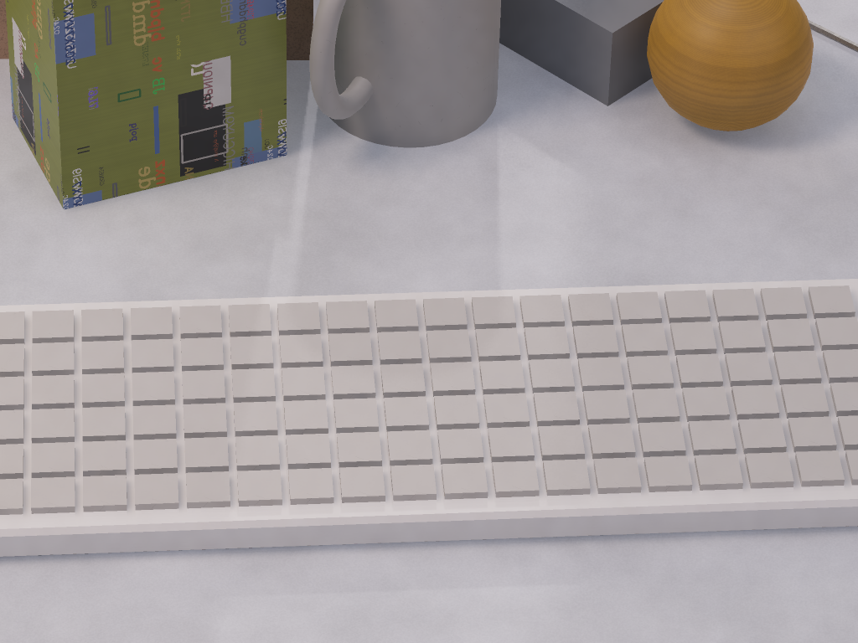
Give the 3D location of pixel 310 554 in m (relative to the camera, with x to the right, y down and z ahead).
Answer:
(-0.044, 0.086, 1.431)

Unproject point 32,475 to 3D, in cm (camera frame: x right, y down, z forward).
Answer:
(-14.7, 5.7, 143.8)

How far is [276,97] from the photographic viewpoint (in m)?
1.588

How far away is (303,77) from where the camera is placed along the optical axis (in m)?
1.652

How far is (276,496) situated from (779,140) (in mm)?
315

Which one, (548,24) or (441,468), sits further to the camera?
(548,24)

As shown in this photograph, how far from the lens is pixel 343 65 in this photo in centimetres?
160.3

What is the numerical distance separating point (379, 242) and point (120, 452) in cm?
17.5

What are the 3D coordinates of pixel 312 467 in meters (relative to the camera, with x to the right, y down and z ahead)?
(-0.043, 0.054, 1.445)

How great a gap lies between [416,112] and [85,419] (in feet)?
0.744

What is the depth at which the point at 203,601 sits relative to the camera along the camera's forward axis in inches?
55.57

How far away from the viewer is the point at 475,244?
1.569 meters

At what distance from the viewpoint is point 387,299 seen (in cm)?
152.1

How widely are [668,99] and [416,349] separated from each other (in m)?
0.189

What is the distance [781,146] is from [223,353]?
0.274m

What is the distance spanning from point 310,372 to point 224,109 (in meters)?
0.150

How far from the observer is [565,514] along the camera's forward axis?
1432 mm

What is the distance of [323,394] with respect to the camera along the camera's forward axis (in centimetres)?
147.3

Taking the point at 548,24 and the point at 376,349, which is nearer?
the point at 376,349

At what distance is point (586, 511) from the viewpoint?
1.433 meters
